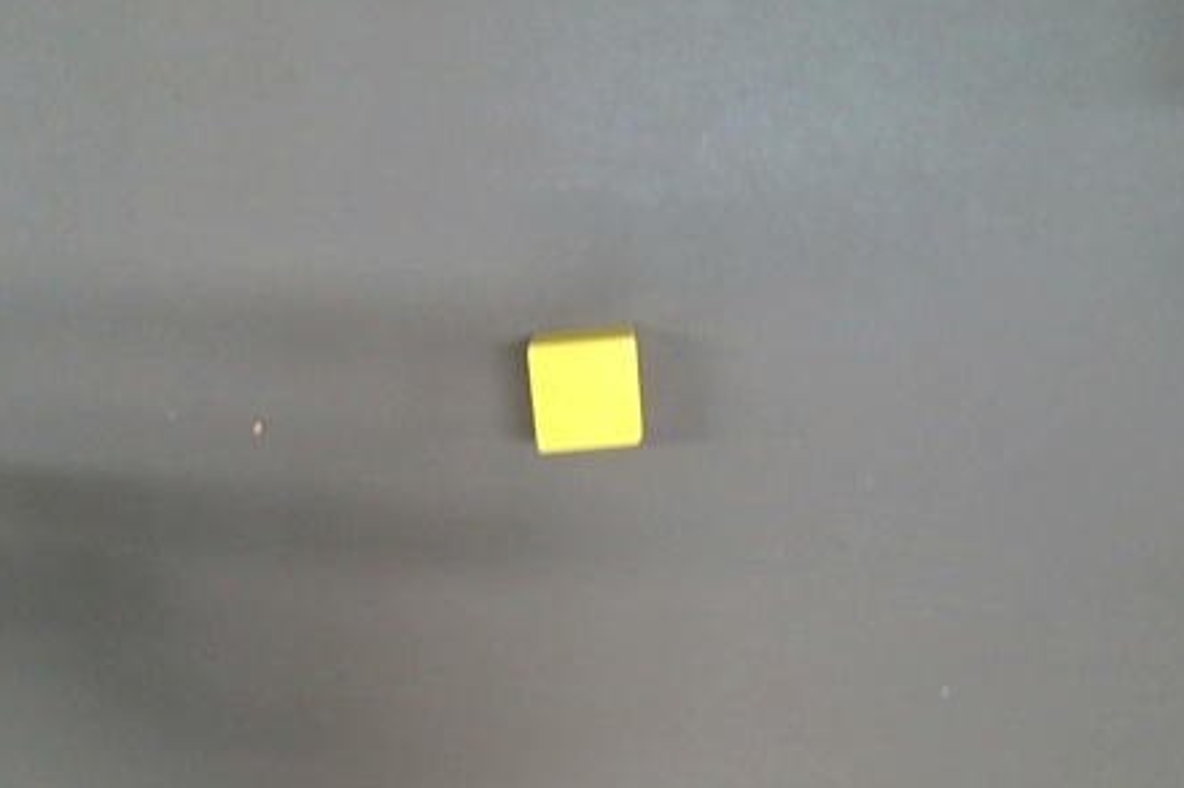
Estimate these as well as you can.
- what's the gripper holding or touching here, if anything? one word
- Nothing
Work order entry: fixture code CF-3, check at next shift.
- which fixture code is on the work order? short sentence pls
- The fixture code is CF-3.
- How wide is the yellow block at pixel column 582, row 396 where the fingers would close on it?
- 0.05 m
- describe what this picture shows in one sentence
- A single yellow block with rounded edges sits near the middle of a plain grey surface that has a few tiny specks on it.
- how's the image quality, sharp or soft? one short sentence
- The image is a bit soft and grainy.
